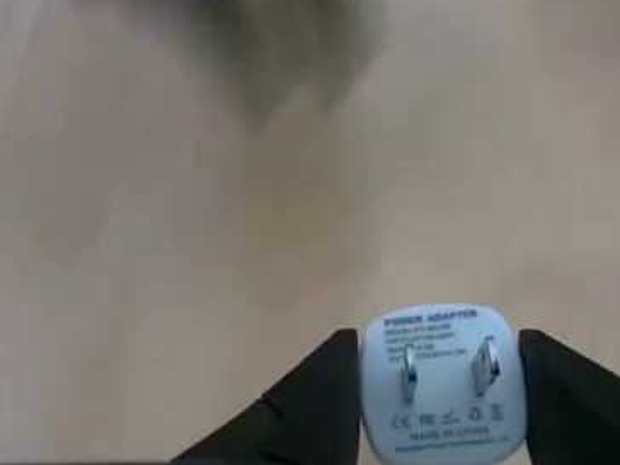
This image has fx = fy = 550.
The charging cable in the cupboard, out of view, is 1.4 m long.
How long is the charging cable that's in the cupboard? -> The charging cable in the cupboard is 1.4 m long.
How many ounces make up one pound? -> 16 ounces
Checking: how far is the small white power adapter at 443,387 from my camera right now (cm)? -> 8.9
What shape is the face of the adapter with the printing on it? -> It is a square with rounded corners and slightly bulging sides.
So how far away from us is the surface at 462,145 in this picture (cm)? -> 20.5
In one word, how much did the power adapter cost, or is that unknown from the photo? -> Unknown
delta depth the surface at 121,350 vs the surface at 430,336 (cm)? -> 8.7
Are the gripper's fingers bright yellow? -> No, they're black.
